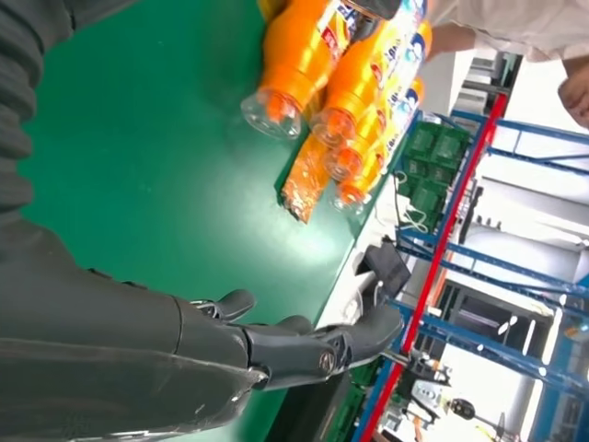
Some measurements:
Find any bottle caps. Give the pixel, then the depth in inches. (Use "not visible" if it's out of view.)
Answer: (299, 55), 14.7 in
